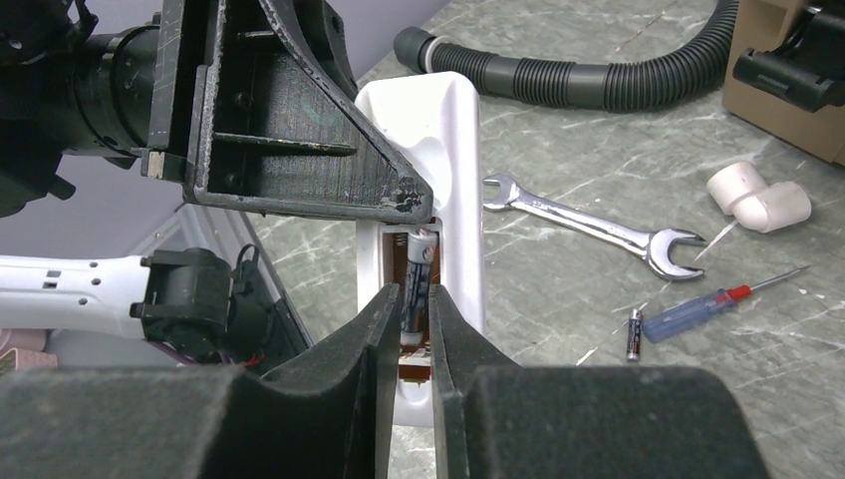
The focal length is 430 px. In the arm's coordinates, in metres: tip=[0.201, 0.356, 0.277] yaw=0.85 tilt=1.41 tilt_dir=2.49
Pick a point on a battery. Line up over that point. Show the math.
Battery: at (421, 239)
Spot straight below the gripper: (542, 407)
Error right in the picture ≈ 0.003 m
Error up in the picture ≈ 0.019 m
Picture right, in the arm's axes = (cos(yaw), sin(yaw)) = (cos(0.85), sin(0.85)) = (0.660, 0.751)
Picture up, in the arm's axes = (-sin(yaw), cos(yaw)) = (-0.751, 0.660)
Move = error right × picture right + error up × picture up = 0.003 × (0.660, 0.751) + 0.019 × (-0.751, 0.660) = (-0.012, 0.015) m
New position = tip + move = (0.201, 0.356) + (-0.012, 0.015) = (0.189, 0.371) m
Distance to move = √((-0.012)² + 0.015²) = 0.019 m
Lined up to begin with (within 0.02 m)? 0.019 < 0.02, so yes
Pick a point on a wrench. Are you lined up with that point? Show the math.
Wrench: at (647, 244)
Spot straight below the gripper: (542, 407)
Error right in the picture ≈ 0.110 m
Error up in the picture ≈ 0.129 m
Picture right, in the arm's axes = (cos(yaw), sin(yaw)) = (cos(0.85), sin(0.85)) = (0.660, 0.751)
Picture up, in the arm's axes = (-sin(yaw), cos(yaw)) = (-0.751, 0.660)
Move = error right × picture right + error up × picture up = 0.110 × (0.660, 0.751) + 0.129 × (-0.751, 0.660) = (-0.024, 0.168) m
New position = tip + move = (0.201, 0.356) + (-0.024, 0.168) = (0.177, 0.524) m
Distance to move = √((-0.024)² + 0.168²) = 0.170 m
Lined up (within 0.02 m)? 0.170 ≥ 0.02, so no
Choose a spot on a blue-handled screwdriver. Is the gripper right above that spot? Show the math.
Blue-handled screwdriver: at (694, 311)
Spot straight below the gripper: (542, 407)
Error right in the picture ≈ 0.130 m
Error up in the picture ≈ 0.063 m
Picture right, in the arm's axes = (cos(yaw), sin(yaw)) = (cos(0.85), sin(0.85)) = (0.660, 0.751)
Picture up, in the arm's axes = (-sin(yaw), cos(yaw)) = (-0.751, 0.660)
Move = error right × picture right + error up × picture up = 0.130 × (0.660, 0.751) + 0.063 × (-0.751, 0.660) = (0.038, 0.139) m
New position = tip + move = (0.201, 0.356) + (0.038, 0.139) = (0.239, 0.495) m
Distance to move = √(0.038² + 0.139²) = 0.144 m
Lined up (within 0.02 m)? 0.144 ≥ 0.02, so no
